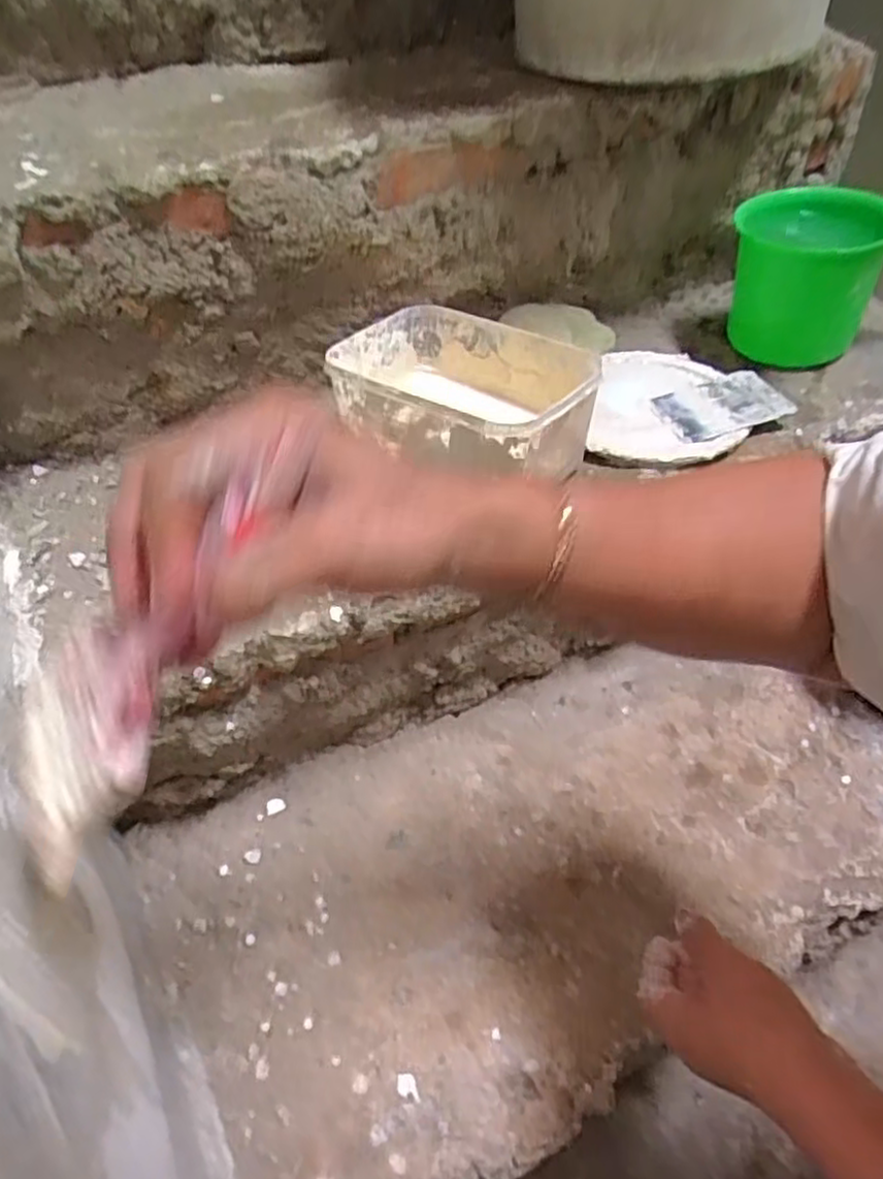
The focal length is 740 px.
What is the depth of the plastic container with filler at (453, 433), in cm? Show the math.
Opposite edges: (325, 352), (588, 428)
Physical size ≈ 21.4 cm
Apparent size = √((588 − 325)² + (428 − 352)²) = 274 px
Distance = focal length × physical size / apparent size = 740 × 21.4 / 274 = 57.8 cm
